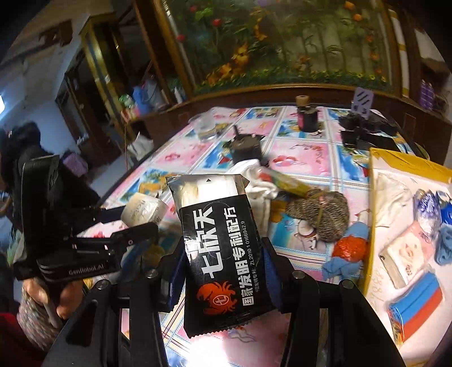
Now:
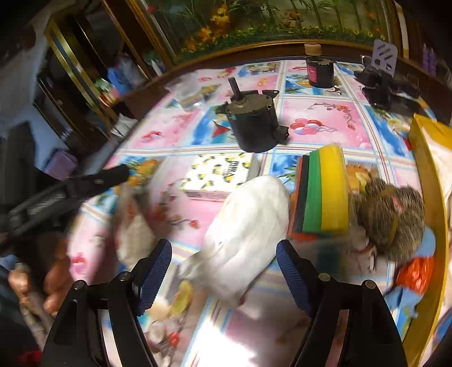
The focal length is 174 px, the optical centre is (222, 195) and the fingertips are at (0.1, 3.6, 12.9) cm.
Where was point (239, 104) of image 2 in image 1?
[238, 143]
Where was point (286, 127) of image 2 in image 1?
[267, 160]
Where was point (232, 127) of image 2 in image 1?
[232, 158]
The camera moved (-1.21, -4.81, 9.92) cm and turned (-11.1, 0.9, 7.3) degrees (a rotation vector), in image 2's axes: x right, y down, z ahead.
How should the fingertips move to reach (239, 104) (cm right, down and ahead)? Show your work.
In image 1: (238, 143)
Lens distortion: too large to triangulate
Estimated depth ≈ 18.3 cm
Right of the camera ≈ 1.9 cm
Down from the camera ≈ -10.5 cm
Offset = (right, down, depth) - fingertips = (1.9, -10.5, 18.3) - (0.1, 3.6, 12.9) = (1.8, -14.1, 5.4) cm
Between the fingers? no
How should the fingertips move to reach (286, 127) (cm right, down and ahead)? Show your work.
In image 1: (267, 160)
Lens distortion: too large to triangulate
Estimated depth ≈ 18.4 cm
Right of the camera ≈ 7.5 cm
Down from the camera ≈ -7.9 cm
Offset = (right, down, depth) - fingertips = (7.5, -7.9, 18.4) - (0.1, 3.6, 12.9) = (7.4, -11.5, 5.5) cm
Between the fingers? no
